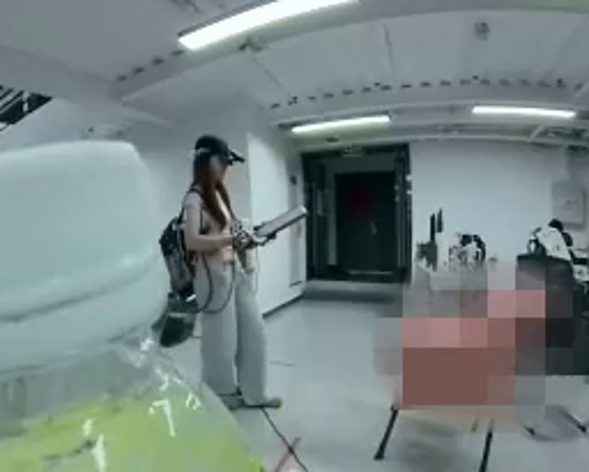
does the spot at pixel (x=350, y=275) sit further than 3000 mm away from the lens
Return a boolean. True
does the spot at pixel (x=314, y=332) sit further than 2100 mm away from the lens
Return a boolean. True
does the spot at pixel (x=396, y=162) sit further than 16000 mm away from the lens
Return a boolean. False
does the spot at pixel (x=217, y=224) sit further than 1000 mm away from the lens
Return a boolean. True
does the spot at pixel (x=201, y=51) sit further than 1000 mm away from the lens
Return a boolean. True
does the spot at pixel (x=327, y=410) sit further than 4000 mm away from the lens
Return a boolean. False
